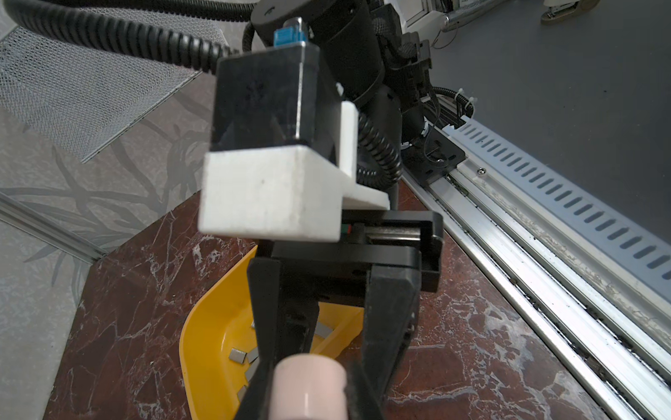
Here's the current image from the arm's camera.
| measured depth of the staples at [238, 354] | 361 mm. |
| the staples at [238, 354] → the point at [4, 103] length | 539 mm. |
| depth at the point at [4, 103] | 421 mm. |
